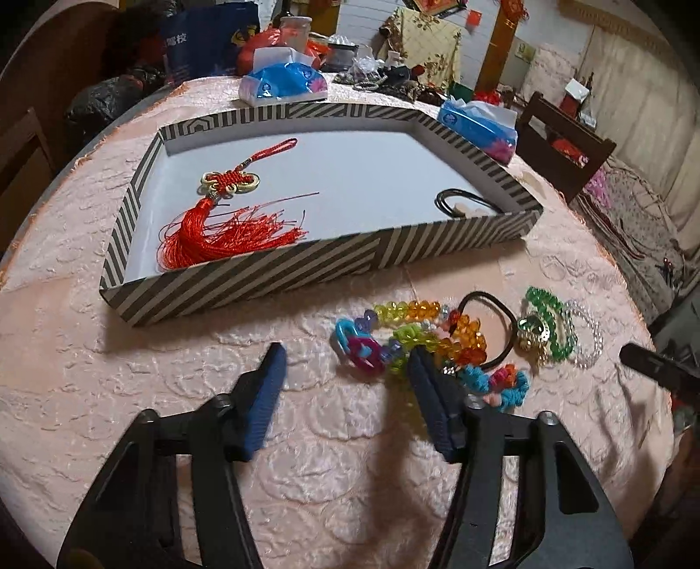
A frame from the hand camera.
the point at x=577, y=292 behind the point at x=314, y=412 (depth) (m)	0.08
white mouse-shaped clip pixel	can't see any white mouse-shaped clip
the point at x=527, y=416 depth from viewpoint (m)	0.12
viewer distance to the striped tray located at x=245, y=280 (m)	0.13
